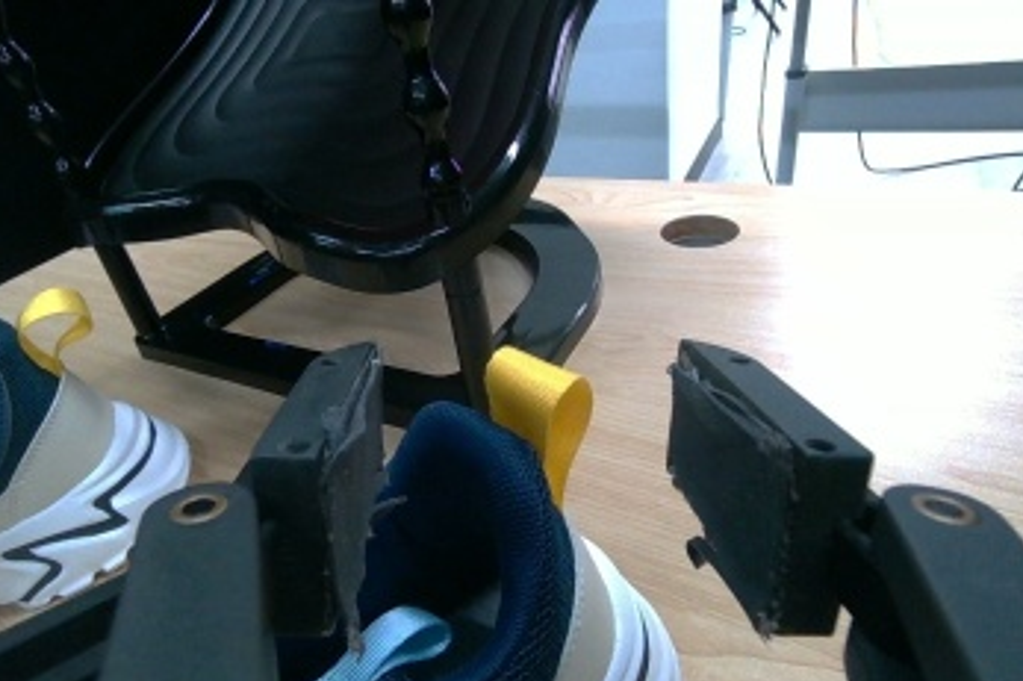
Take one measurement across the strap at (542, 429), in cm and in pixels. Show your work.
True span ≈ 2.1 cm
Opposite edges: (491, 412), (578, 441)
Apparent span = √((578 - 491)² + (441 - 412)²) = 92 px
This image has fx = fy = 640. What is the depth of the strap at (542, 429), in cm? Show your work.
Depth = focal length · true span / apparent span = 640 · 2.1 / 92 = 14.6 cm
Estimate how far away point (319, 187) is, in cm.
27.6
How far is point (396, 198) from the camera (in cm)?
25.3
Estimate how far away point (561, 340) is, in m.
0.329
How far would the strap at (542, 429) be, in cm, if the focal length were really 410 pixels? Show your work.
Depth = focal length · true span / apparent span = 410 · 2.1 / 92 = 9.4 cm
